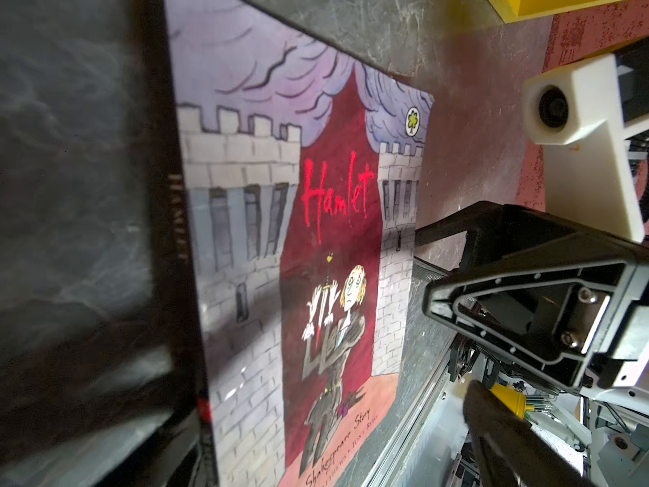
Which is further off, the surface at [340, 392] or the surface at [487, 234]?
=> the surface at [487, 234]
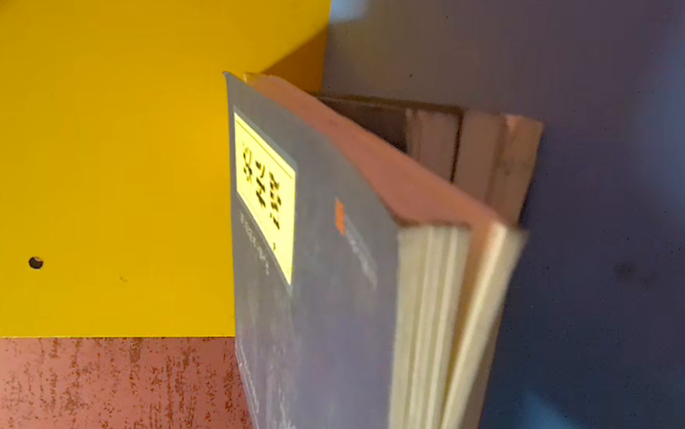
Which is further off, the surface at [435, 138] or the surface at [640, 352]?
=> the surface at [435, 138]
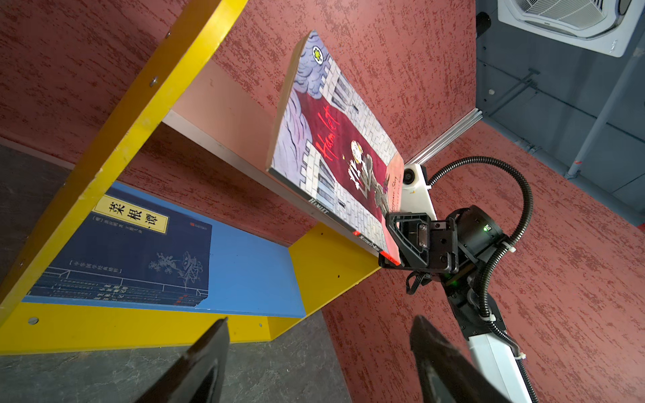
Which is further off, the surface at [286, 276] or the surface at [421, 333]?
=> the surface at [286, 276]
